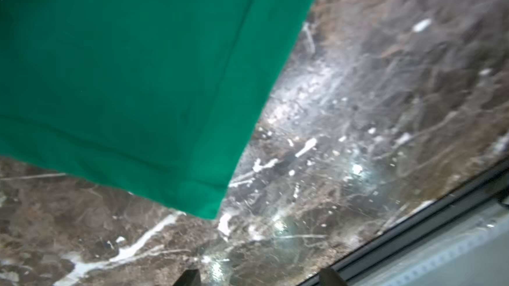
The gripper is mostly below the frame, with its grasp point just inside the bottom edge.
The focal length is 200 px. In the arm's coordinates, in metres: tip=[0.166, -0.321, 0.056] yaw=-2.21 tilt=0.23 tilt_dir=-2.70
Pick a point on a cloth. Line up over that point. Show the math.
Cloth: at (127, 83)
Spot straight below the gripper: (245, 210)
Offset right in the image ≈ -0.045 m
Offset up in the image ≈ 0.079 m
Image right, in the arm's axes = (cos(yaw), sin(yaw)) = (cos(-2.21), sin(-2.21)) = (-0.597, -0.803)
Image up, in the arm's axes = (-sin(yaw), cos(yaw)) = (0.803, -0.597)
Move = offset right * image right + offset up * image up = -0.045 * (-0.597, -0.803) + 0.079 * (0.803, -0.597) = (0.090, -0.011) m
Target = tip + move = (0.166, -0.321) + (0.090, -0.011) = (0.256, -0.332) m
Length of the move = sqrt(0.090^2 + (-0.011)^2) = 0.091 m
Lined up already (within 0.02 m)? 0.091 >= 0.02, so no
